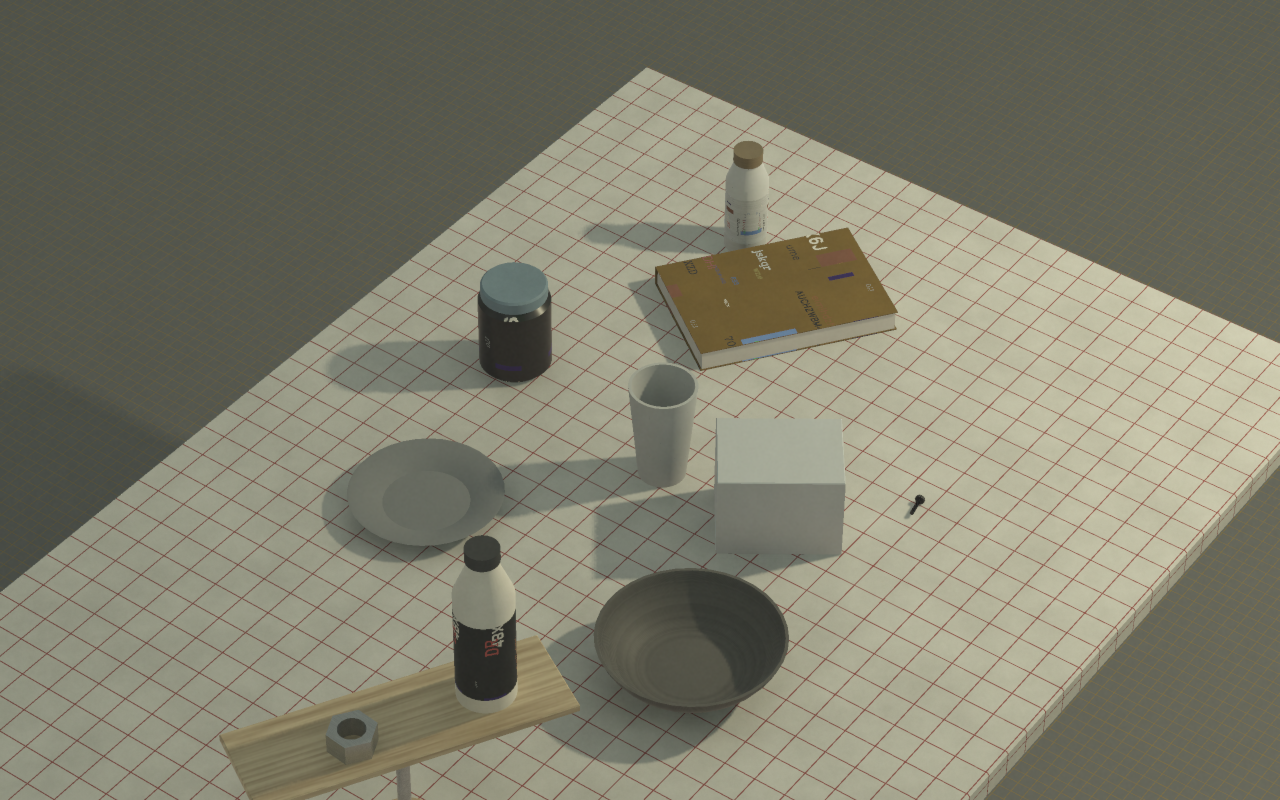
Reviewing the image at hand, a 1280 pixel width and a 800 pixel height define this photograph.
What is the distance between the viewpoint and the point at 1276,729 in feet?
13.53

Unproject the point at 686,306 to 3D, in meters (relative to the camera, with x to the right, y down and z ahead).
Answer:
(0.046, -0.093, 3.620)

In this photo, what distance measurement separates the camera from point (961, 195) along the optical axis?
191.02 inches

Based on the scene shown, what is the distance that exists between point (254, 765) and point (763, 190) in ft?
3.12

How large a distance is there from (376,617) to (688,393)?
0.37 metres

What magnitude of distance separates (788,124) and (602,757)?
1.92m

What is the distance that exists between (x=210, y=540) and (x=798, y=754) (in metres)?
0.60

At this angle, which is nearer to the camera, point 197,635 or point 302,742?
point 302,742

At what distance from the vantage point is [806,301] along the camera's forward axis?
362.7 cm

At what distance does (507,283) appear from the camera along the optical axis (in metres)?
3.52

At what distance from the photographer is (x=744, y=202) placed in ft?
12.04

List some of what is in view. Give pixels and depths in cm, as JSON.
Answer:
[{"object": "nut", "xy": [355, 746], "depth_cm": 298.9}, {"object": "bowl", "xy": [691, 639], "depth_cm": 329.8}]

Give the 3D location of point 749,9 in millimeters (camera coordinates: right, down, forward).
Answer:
(155, -554, 5168)

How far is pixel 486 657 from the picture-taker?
9.844 ft

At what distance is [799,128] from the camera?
4.96m

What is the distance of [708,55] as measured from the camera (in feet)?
16.68

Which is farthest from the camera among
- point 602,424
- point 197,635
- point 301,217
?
point 301,217
